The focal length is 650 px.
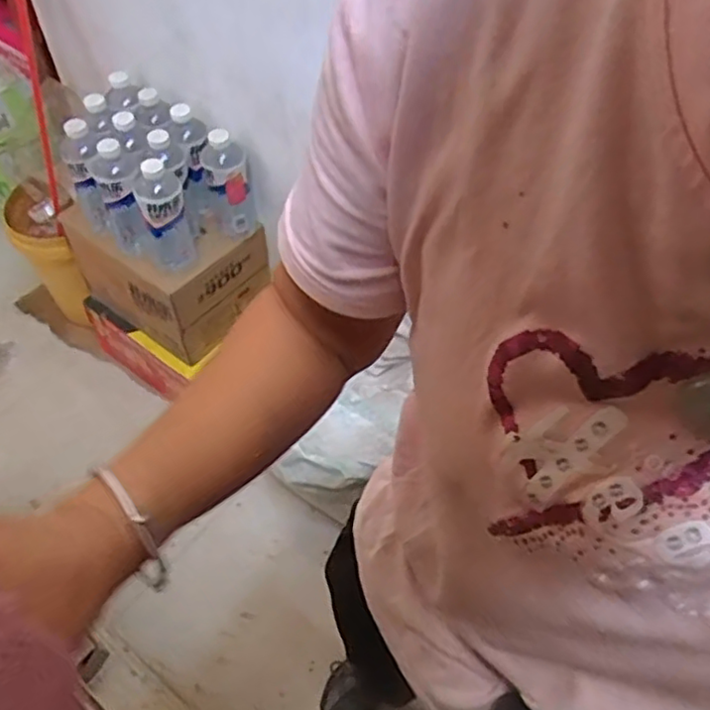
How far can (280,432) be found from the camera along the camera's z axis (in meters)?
0.371

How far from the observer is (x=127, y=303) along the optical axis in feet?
4.902

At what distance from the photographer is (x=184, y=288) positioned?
1.323 m

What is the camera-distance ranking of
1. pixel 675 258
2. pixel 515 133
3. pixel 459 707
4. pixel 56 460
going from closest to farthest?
1. pixel 675 258
2. pixel 515 133
3. pixel 459 707
4. pixel 56 460

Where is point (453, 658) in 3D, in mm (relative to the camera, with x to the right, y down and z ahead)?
(64, 197, 424)

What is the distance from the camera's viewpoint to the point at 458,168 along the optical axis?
240mm

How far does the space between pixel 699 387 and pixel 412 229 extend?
4.80 inches

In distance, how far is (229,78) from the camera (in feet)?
3.554

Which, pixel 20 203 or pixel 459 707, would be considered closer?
pixel 459 707

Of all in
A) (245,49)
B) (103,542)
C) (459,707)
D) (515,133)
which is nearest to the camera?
(515,133)

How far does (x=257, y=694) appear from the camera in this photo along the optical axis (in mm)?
1307

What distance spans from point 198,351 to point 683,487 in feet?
4.342

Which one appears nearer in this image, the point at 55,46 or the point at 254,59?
the point at 254,59

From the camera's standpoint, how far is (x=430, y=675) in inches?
17.56

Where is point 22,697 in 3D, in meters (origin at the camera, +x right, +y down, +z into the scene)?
(-0.083, 0.085, 0.163)

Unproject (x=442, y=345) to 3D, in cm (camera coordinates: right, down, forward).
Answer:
(3.6, -0.4, 27.2)

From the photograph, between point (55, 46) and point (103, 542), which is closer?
point (103, 542)

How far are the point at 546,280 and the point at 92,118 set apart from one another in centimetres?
126.4

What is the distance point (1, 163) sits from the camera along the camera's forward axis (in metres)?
1.555

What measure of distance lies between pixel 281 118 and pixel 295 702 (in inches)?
44.07

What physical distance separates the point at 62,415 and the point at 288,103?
96.6 cm

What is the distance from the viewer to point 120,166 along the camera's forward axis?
1.217 metres

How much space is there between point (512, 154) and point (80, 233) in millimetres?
1424
